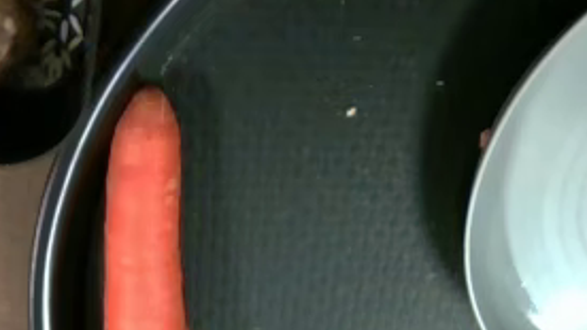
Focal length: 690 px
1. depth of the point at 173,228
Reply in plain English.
In this image, the depth of the point at 173,228 is roughly 21.0 cm.
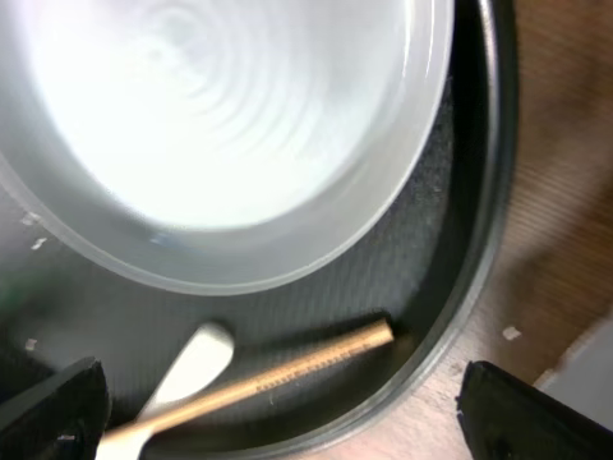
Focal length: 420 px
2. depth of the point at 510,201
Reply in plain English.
In this image, the depth of the point at 510,201 is roughly 14.2 cm.
